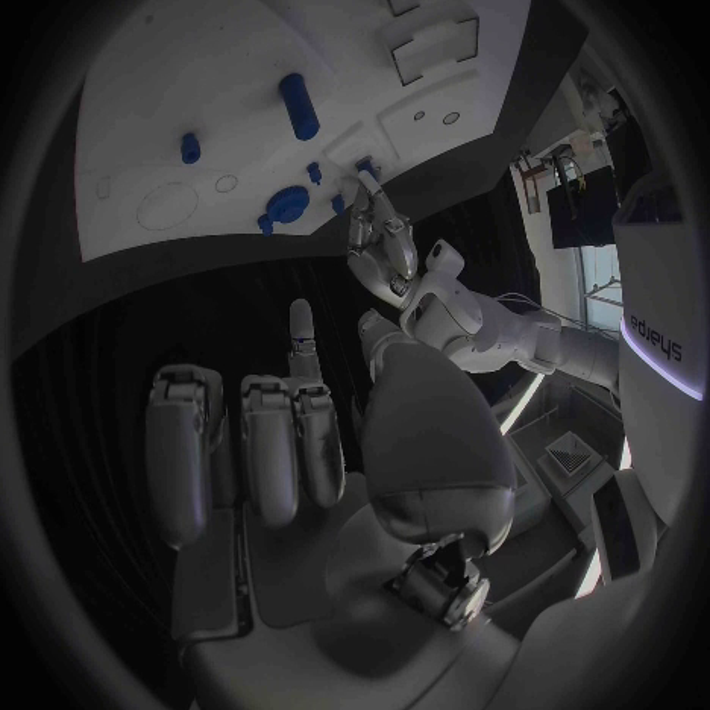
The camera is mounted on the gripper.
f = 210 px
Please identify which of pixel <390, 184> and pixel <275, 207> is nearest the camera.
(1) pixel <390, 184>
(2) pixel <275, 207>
2
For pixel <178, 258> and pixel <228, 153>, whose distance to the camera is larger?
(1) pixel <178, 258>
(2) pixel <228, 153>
1
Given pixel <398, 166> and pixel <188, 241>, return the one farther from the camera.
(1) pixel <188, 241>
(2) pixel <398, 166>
2
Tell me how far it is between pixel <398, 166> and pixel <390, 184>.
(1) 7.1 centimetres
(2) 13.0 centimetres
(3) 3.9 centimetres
1
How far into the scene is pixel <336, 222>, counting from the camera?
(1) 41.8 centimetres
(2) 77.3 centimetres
1
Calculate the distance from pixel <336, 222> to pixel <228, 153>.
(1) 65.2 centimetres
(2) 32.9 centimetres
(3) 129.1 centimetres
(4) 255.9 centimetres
2
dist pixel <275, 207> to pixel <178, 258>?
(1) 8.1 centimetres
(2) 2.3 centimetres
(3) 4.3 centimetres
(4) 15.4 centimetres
4
